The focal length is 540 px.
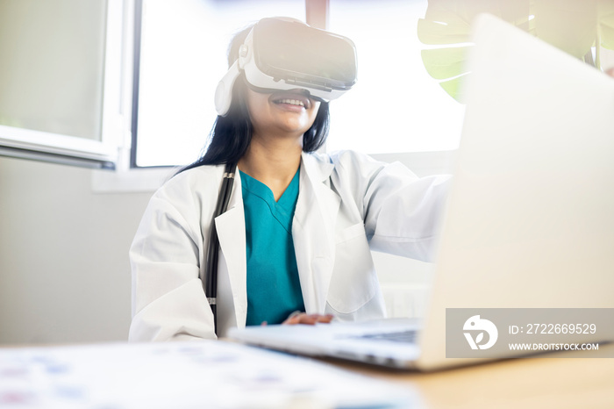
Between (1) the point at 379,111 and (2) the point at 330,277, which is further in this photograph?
(1) the point at 379,111

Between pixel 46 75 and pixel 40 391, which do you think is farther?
pixel 46 75

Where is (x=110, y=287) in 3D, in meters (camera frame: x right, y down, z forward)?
(-0.79, 0.33, 2.18)

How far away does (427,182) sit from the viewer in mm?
1123

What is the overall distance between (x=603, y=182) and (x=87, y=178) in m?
2.13

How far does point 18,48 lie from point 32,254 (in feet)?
2.79

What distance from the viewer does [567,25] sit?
3.95ft

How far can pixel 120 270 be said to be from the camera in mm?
2174

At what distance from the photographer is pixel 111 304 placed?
2164 mm

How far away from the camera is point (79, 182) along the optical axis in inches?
89.2

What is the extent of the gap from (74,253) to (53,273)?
13 cm

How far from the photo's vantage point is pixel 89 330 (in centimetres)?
220

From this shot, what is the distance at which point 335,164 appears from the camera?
134 centimetres

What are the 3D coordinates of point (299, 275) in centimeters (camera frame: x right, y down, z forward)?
(-2, 16, 118)

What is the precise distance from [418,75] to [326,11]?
449mm

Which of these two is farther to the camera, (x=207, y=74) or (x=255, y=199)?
(x=207, y=74)

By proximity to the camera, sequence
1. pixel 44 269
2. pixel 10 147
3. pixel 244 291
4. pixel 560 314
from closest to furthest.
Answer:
pixel 560 314
pixel 244 291
pixel 10 147
pixel 44 269

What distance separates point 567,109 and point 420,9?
1.74 metres

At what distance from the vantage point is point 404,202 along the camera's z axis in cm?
115

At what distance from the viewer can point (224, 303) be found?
1.12 m

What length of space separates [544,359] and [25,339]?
2315mm

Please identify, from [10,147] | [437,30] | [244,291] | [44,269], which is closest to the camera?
[244,291]

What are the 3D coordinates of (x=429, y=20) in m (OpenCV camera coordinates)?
(0.33, -0.50, 1.47)
